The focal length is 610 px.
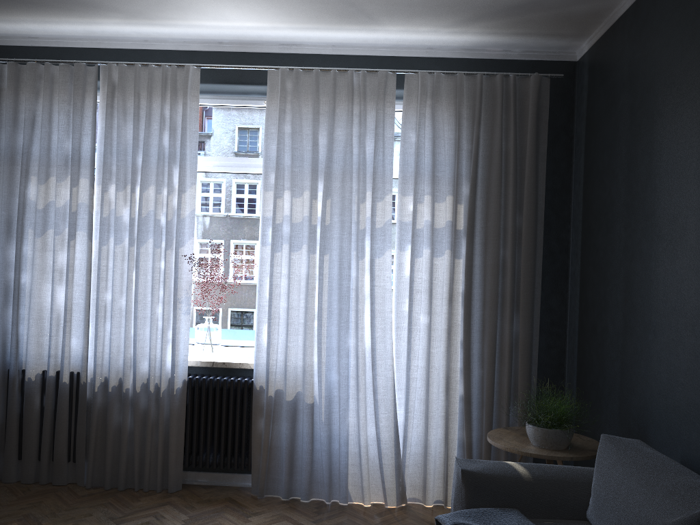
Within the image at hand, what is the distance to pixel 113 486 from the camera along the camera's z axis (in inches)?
156

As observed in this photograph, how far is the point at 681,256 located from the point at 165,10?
10.3 ft

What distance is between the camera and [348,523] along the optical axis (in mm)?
3530

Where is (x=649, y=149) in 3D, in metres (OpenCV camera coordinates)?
(1.46, -0.60, 2.96)

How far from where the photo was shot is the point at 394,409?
12.7 feet

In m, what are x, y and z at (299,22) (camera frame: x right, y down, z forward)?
(-0.31, -1.54, 3.74)

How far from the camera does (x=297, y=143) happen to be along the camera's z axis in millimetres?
3898

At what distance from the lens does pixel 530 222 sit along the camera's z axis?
3.85m

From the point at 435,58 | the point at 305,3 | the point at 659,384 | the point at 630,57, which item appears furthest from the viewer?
the point at 435,58

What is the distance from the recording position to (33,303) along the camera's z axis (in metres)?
3.97

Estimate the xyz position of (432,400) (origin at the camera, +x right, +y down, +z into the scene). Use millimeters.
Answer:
(524, 814, 3855)

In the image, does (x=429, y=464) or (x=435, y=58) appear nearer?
(x=429, y=464)

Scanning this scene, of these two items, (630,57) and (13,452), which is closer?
(630,57)

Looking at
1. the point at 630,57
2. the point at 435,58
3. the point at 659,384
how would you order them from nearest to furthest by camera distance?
1. the point at 659,384
2. the point at 630,57
3. the point at 435,58

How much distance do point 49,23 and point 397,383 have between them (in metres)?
3.23

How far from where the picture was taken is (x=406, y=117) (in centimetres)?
393

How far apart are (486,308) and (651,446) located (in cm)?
132

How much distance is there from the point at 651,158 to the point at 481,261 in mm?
1242

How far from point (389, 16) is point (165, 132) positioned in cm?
161

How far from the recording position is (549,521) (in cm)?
260

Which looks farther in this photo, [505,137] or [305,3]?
[505,137]

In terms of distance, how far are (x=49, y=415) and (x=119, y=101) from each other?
2.10 m

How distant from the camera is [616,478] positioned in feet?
7.66
